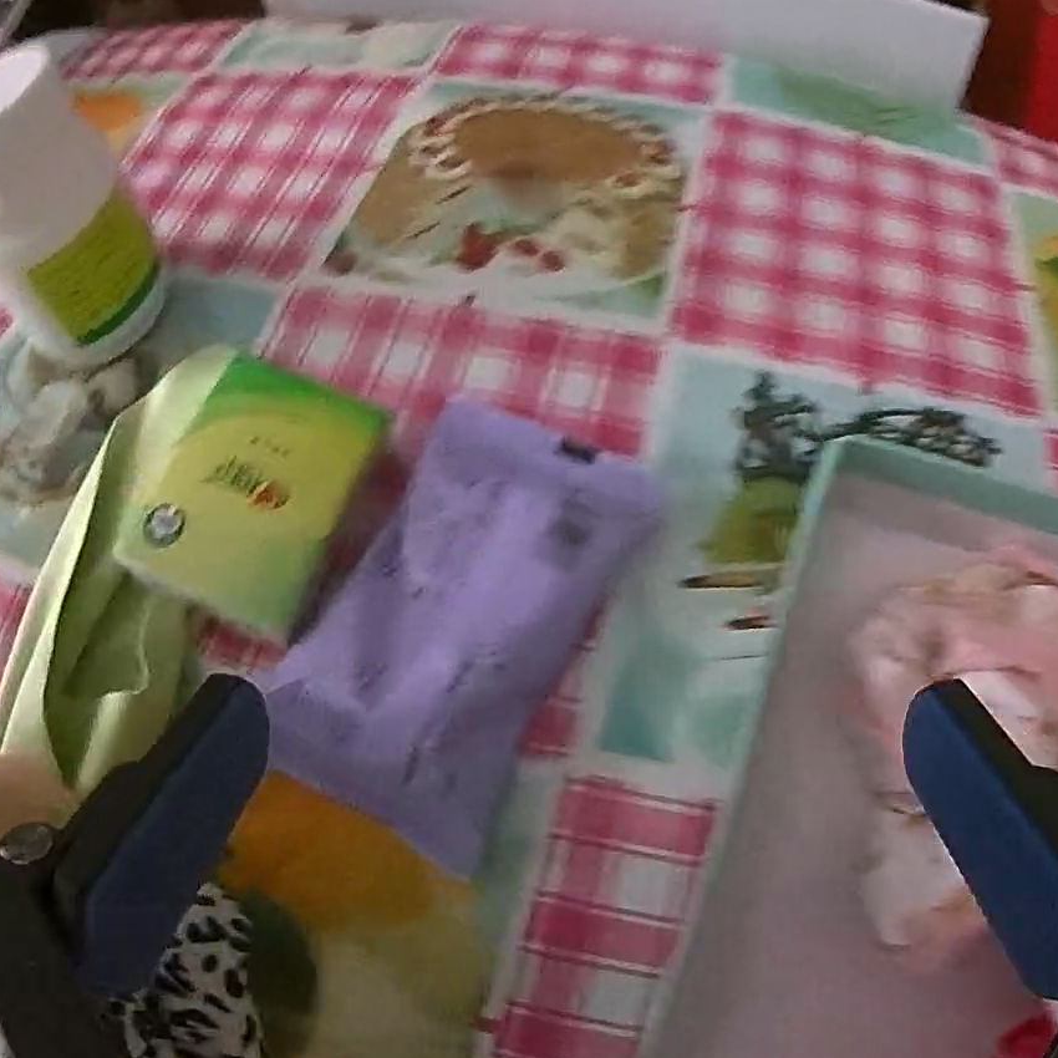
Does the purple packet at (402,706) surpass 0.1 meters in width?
Nope.
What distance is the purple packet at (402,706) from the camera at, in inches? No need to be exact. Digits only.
6
